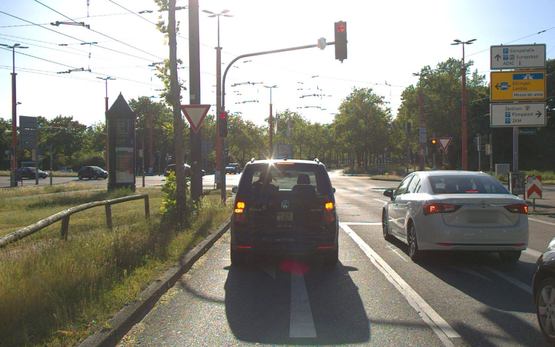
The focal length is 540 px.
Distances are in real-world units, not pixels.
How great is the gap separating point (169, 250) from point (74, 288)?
2.89 meters

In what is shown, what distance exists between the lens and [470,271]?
791cm

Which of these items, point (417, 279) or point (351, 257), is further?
point (351, 257)

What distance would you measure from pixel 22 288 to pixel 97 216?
1138 centimetres

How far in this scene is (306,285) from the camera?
7323 millimetres

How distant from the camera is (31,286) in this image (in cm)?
545

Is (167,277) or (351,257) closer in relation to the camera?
(167,277)

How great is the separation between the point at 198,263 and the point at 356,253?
2.91 m

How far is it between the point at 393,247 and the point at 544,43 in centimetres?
1587

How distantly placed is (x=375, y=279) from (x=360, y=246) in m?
2.99

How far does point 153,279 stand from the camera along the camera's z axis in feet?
21.4

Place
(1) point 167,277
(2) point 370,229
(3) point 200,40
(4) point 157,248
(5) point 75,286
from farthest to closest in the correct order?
(3) point 200,40 > (2) point 370,229 > (4) point 157,248 > (1) point 167,277 > (5) point 75,286

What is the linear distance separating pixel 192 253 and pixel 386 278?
317 cm

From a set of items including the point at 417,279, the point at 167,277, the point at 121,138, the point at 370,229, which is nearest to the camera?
the point at 167,277

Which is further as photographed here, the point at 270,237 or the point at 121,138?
the point at 121,138

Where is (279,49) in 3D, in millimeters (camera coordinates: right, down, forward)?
(81, -3898, 17637)

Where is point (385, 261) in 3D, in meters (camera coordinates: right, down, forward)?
(1.78, 1.38, 8.80)

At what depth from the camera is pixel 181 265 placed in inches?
303

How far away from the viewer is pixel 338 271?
26.0 ft

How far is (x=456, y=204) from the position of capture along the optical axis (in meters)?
8.06

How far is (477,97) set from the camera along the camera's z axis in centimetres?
7181

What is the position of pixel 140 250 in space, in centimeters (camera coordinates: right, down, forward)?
(-210, 113, 829)

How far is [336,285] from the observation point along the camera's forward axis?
7.37m
